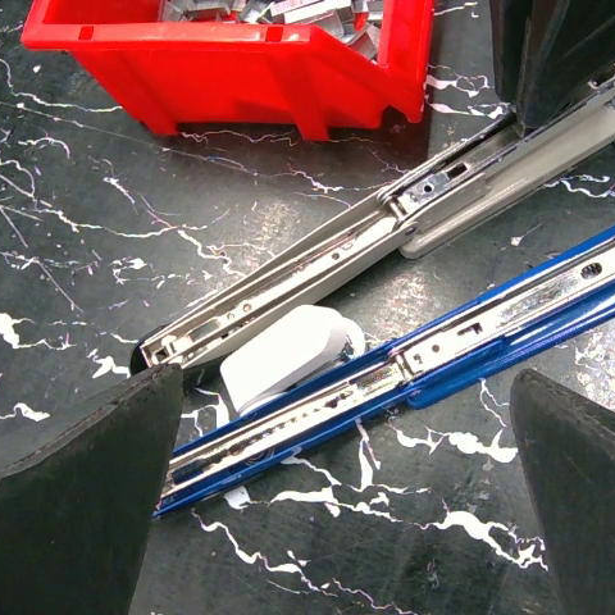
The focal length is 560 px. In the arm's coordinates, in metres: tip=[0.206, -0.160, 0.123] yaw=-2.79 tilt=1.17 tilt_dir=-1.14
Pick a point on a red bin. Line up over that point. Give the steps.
Red bin: pixel (187, 71)
Spot straight below the gripper: (384, 413)
Offset right in the picture ≈ -0.086 m
Offset up in the picture ≈ 0.156 m
Picture right, in the arm's axes = (cos(yaw), sin(yaw)) = (cos(-2.79), sin(-2.79)) = (-0.939, -0.344)
Picture up, in the arm's axes = (-sin(yaw), cos(yaw)) = (0.344, -0.939)
Move = offset right · picture right + offset up · picture up = -0.086 · (-0.939, -0.344) + 0.156 · (0.344, -0.939) = (0.134, -0.117) m
New position = tip + move = (0.206, -0.160) + (0.134, -0.117) = (0.340, -0.277) m
Length of the move = √(0.134² + (-0.117)²) = 0.178 m
Lined up before the move (within 0.02 m)? 0.178 ≥ 0.02, so no
